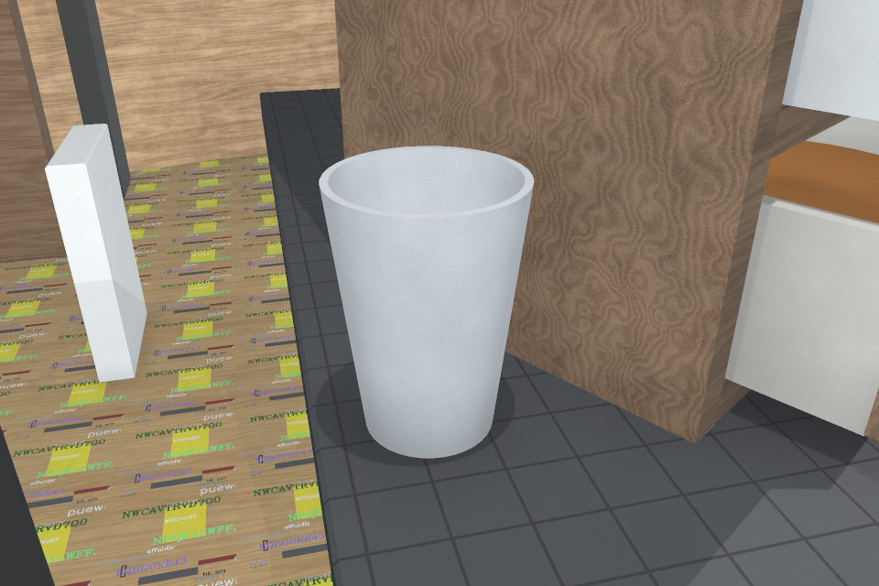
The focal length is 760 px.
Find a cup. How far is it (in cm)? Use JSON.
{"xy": [428, 287], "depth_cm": 24.3}
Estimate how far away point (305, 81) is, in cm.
332.7
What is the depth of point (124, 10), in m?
2.89
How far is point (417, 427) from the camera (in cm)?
27.7
